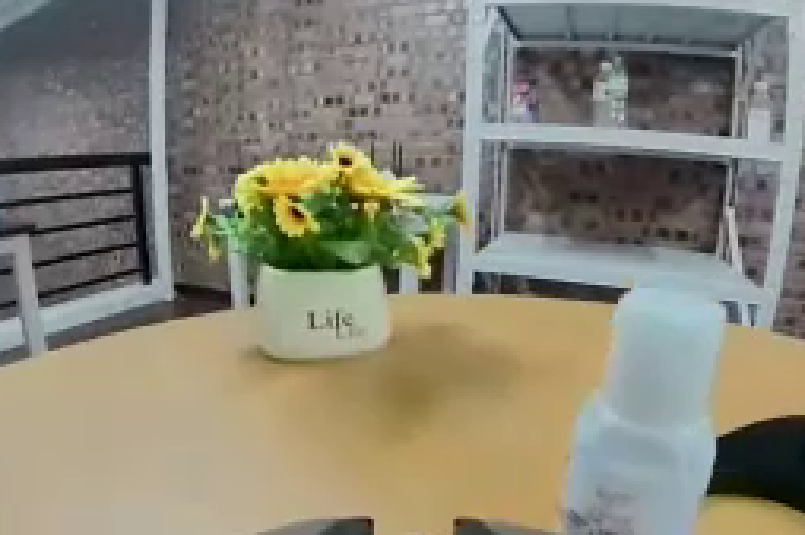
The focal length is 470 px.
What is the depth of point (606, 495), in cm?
11.3
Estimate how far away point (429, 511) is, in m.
0.23
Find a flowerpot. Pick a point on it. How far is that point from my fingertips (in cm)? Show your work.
Where the fingertips would meet: pixel (374, 504), depth ≈ 10.7 cm
Flowerpot: pixel (305, 314), depth ≈ 40.2 cm
Forward = object depth - fingertip depth = 40.2 - 10.7 = 29.5 cm
Right of the fingertips ≈ -7.7 cm
Down from the fingertips ≈ -2.4 cm
Straight-line distance = √(forward² + right² + down²) = √(29.5² + (-7.7)² + (-2.4)²) = 30.6 cm
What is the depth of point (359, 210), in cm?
38.7
